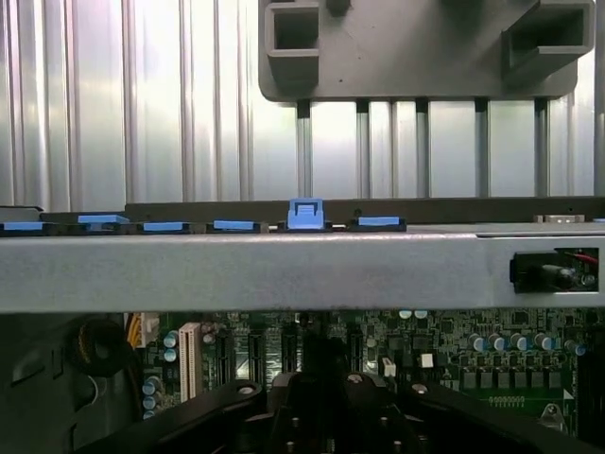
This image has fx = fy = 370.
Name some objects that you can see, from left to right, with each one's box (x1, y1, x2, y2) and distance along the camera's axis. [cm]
1. blue plastic clip: [3, 221, 44, 232]; 10.6 cm
2. blue plastic clip: [78, 215, 130, 224]; 10.9 cm
3. green motherboard: [139, 309, 601, 434]; 22.8 cm
4. blue plastic clip: [143, 221, 184, 232]; 10.5 cm
5. blue plastic clip: [213, 220, 254, 231]; 10.5 cm
6. blue plastic clip: [286, 199, 325, 230]; 11.7 cm
7. blue plastic clip: [358, 217, 401, 227]; 10.4 cm

